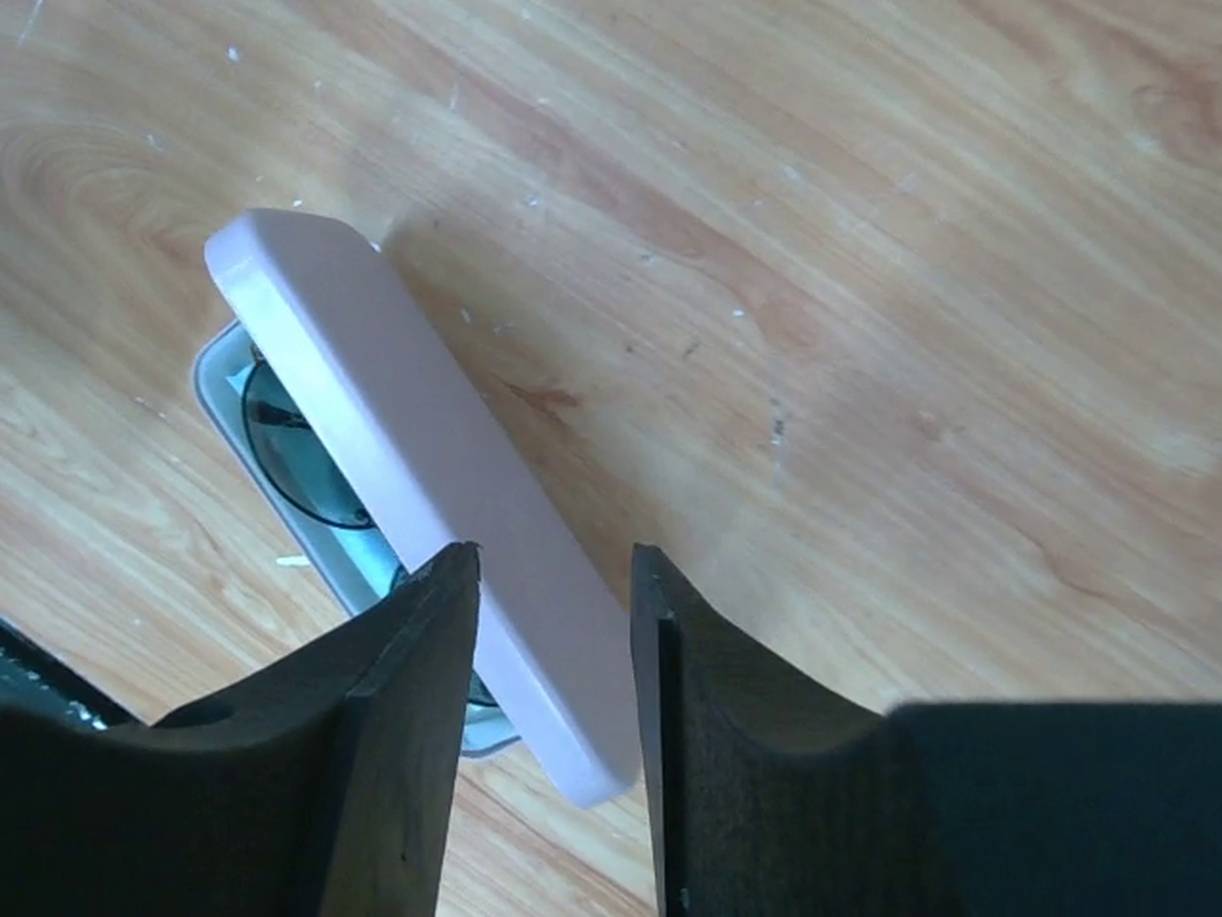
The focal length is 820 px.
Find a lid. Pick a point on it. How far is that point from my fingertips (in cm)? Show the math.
Where the fingertips would meet: pixel (551, 562), depth ≈ 14.9 cm
Lid: pixel (398, 415), depth ≈ 18.3 cm
Forward = object depth - fingertip depth = 18.3 - 14.9 = 3.4 cm
Right of the fingertips ≈ -3.6 cm
Down from the fingertips ≈ -2.8 cm
Total distance = sqrt(forward^2 + right^2 + down^2) = sqrt(3.4^2 + (-3.6)^2 + (-2.8)^2) = 5.7 cm
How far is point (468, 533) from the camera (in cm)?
18.4
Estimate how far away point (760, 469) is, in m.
0.25
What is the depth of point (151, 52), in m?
0.26
